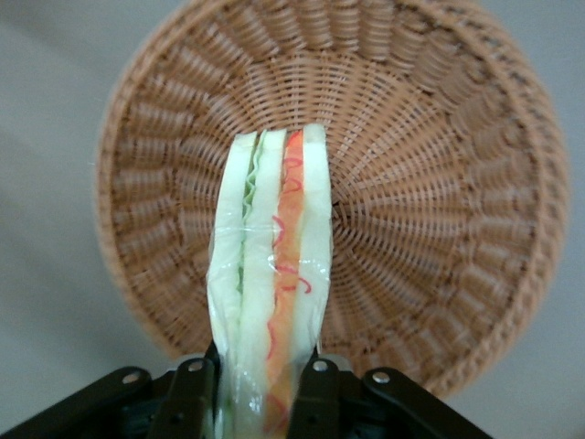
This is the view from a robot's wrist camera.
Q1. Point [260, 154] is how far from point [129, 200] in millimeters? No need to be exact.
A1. 140 millimetres.

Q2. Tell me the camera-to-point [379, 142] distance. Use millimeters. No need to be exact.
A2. 242 millimetres.

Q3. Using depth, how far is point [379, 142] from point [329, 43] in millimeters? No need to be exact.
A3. 72 millimetres.

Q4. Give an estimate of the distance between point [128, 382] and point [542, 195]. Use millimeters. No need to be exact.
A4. 215 millimetres.

